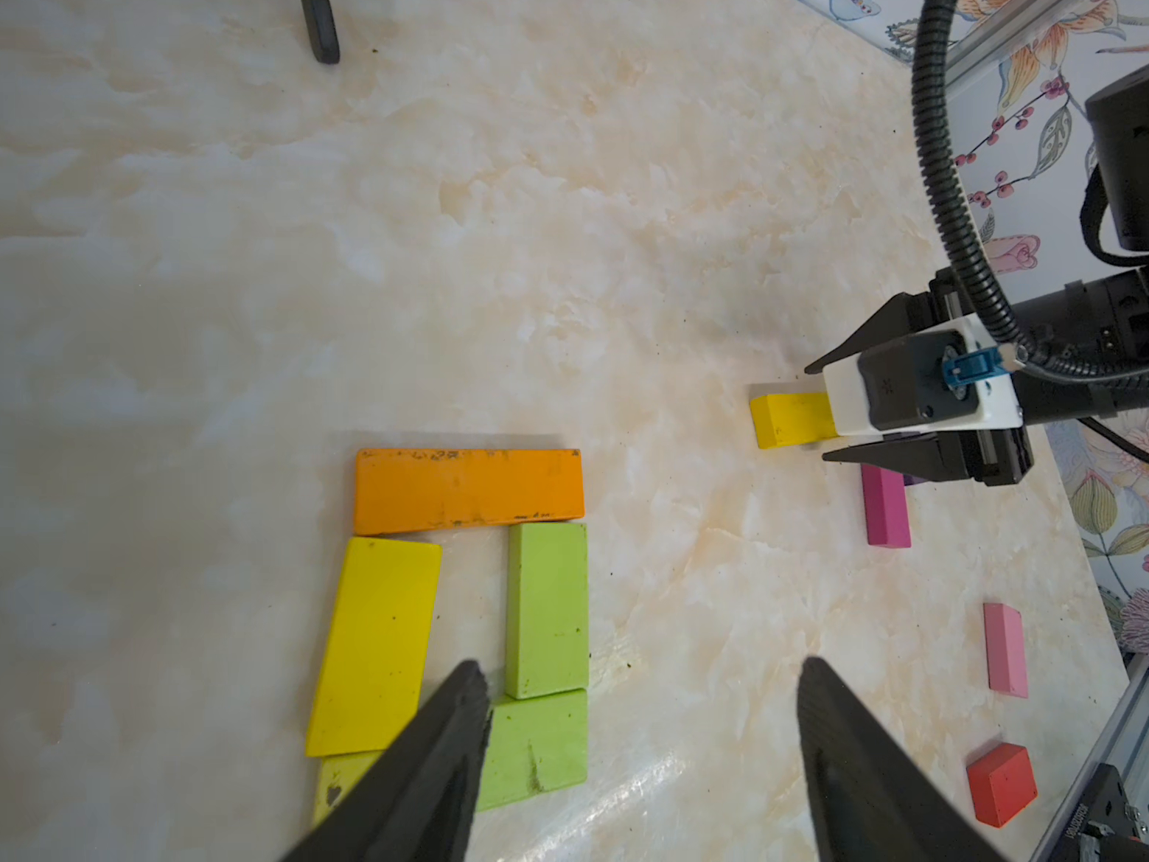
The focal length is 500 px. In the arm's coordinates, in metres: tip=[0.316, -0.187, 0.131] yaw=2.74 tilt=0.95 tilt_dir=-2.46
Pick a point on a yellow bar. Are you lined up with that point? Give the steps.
Yellow bar: pixel (374, 642)
Spot straight below the gripper: (473, 642)
Gap right in the image ≈ -0.036 m
Gap up in the image ≈ 0.002 m
Image right, in the arm's axes = (cos(yaw), sin(yaw)) = (cos(2.74), sin(2.74)) = (-0.920, 0.391)
Image up, in the arm's axes = (-sin(yaw), cos(yaw)) = (-0.391, -0.920)
Move = gap right · image right + gap up · image up = -0.036 · (-0.920, 0.391) + 0.002 · (-0.391, -0.920) = (0.032, -0.016) m
New position = tip + move = (0.316, -0.187) + (0.032, -0.016) = (0.348, -0.203) m
Length of the move = √(0.032² + (-0.016)²) = 0.036 m
Lined up (within 0.02 m)? 0.036 ≥ 0.02, so no
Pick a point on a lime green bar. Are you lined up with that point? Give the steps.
Lime green bar: pixel (547, 610)
Spot straight below the gripper: (473, 642)
Gap right in the image ≈ 0.024 m
Gap up in the image ≈ 0.010 m
Image right, in the arm's axes = (cos(yaw), sin(yaw)) = (cos(2.74), sin(2.74)) = (-0.920, 0.391)
Image up, in the arm's axes = (-sin(yaw), cos(yaw)) = (-0.391, -0.920)
Move = gap right · image right + gap up · image up = 0.024 · (-0.920, 0.391) + 0.010 · (-0.391, -0.920) = (-0.026, 0.000) m
New position = tip + move = (0.316, -0.187) + (-0.026, 0.000) = (0.290, -0.187) m
Length of the move = √((-0.026)² + 0.000²) = 0.026 m
Lined up (within 0.02 m)? 0.026 ≥ 0.02, so no
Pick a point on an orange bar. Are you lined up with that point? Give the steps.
Orange bar: pixel (469, 489)
Spot straight below the gripper: (473, 642)
Gap right in the image ≈ -0.011 m
Gap up in the image ≈ 0.052 m
Image right, in the arm's axes = (cos(yaw), sin(yaw)) = (cos(2.74), sin(2.74)) = (-0.920, 0.391)
Image up, in the arm's axes = (-sin(yaw), cos(yaw)) = (-0.391, -0.920)
Move = gap right · image right + gap up · image up = -0.011 · (-0.920, 0.391) + 0.052 · (-0.391, -0.920) = (-0.010, -0.052) m
New position = tip + move = (0.316, -0.187) + (-0.010, -0.052) = (0.306, -0.239) m
Length of the move = √((-0.010)² + (-0.052)²) = 0.053 m
Lined up (within 0.02 m)? 0.053 ≥ 0.02, so no
